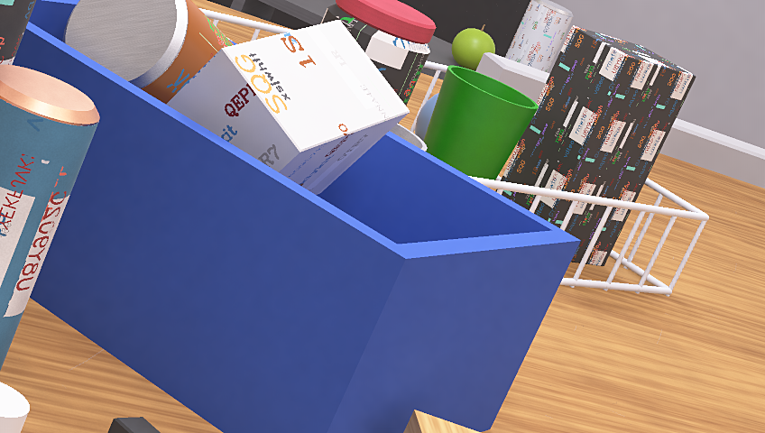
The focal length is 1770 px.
[request] Which of these two is further from the camera: the cup at (476, 123), the box at (295, 102)? Reply in plain English.
[reply] The cup is deeper.
[request] Which of these two is further from the camera: the spot at (614, 267), the spot at (389, 254)? Reply in plain English.
[reply] The spot at (614, 267) is deeper.
[request] Which of these two is further from the camera: the spot at (741, 274), the spot at (63, 105)? Reply in plain English.
[reply] The spot at (741, 274) is deeper.
